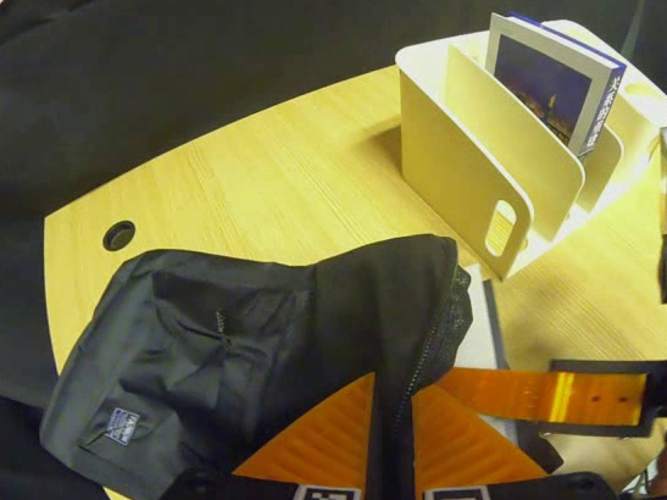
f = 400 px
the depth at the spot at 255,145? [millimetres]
594
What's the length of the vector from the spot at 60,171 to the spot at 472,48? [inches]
25.9
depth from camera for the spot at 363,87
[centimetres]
65.3
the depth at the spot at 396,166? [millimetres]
528
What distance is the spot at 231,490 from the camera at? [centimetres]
7.0
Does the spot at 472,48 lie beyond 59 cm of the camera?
No.
